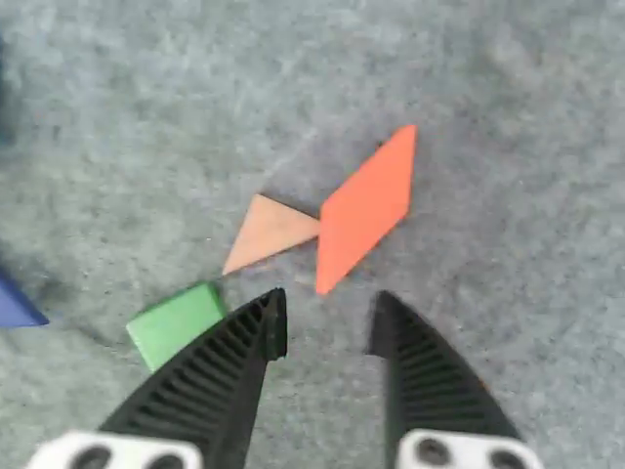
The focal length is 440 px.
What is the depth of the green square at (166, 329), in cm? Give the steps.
Physical size ≈ 3.7 cm
Edges: (137, 347), (220, 297)
Size in the image = √((220 − 137)² + (347 − 297)²) = 97 px
Distance from the camera = focal length × physical size / size in the image = 440 × 3.7 / 97 = 16.8 cm
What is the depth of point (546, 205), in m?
0.193
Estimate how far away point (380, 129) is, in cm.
18.2
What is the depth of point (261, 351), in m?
0.109
